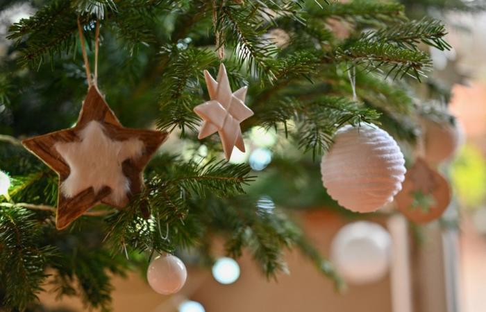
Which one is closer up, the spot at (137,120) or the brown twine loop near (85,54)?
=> the brown twine loop near (85,54)
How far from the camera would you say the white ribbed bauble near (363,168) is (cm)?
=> 71.3 centimeters
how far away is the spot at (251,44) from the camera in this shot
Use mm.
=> 671 millimeters
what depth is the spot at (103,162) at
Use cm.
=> 67.6 centimeters
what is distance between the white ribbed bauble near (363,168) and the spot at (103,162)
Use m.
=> 0.199 meters
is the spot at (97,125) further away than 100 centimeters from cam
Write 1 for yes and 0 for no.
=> 0
